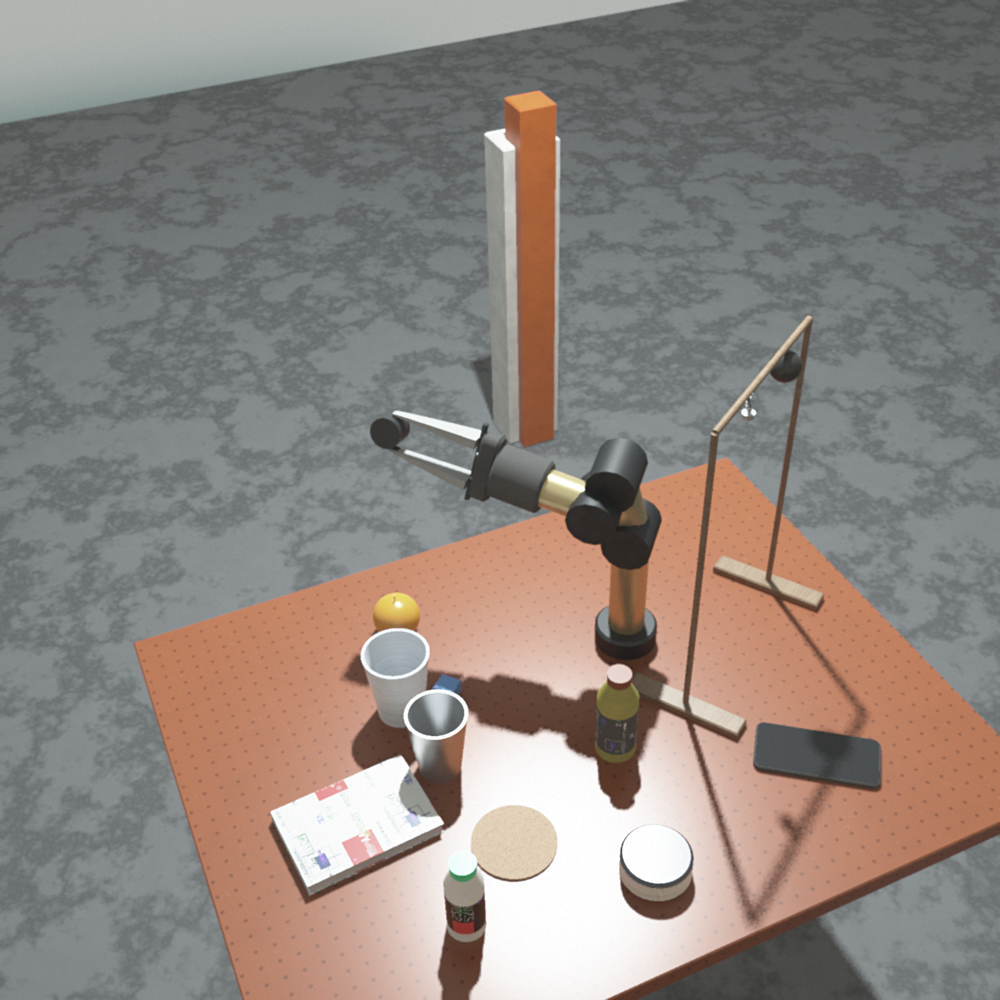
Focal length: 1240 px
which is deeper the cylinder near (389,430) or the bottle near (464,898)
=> I think the cylinder.
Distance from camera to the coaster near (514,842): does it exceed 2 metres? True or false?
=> false
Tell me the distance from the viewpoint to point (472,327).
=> I'd estimate 3.81 metres.
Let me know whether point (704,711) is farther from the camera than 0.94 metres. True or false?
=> true
